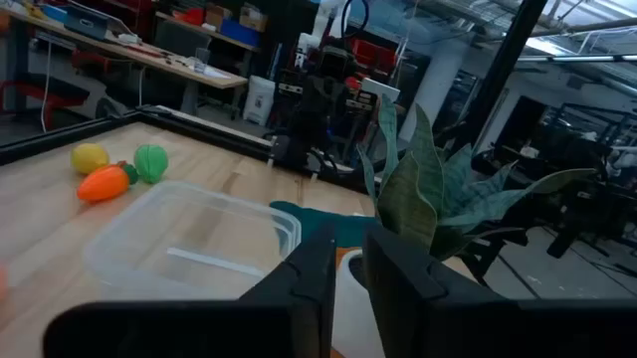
Estimate the camera's range to the surface at (94,20). Tell me briefly.
=> 199.2 cm.
Need depth of the surface at (430,194) from the camera. Tell me briefly.
=> About 25.3 cm from the camera.
If I'm looking through this camera, how far away is the surface at (530,103)? Tell me briefly.
=> About 453.4 cm.
What's the straight distance from the surface at (84,313) over to the surface at (612,68)? Tell me briefly.
=> roughly 571.8 cm
What's the distance to the surface at (612,68) from the camera position? Tell me briefly.
=> That's 408.4 cm.
Can you see whether the surface at (267,211) or the surface at (84,313) is farther from the camera? Tell me briefly.
=> The surface at (267,211), I'd say.
From this vantage point, how far off is the surface at (190,279)? Tell me briefly.
=> Maybe 33.6 cm.
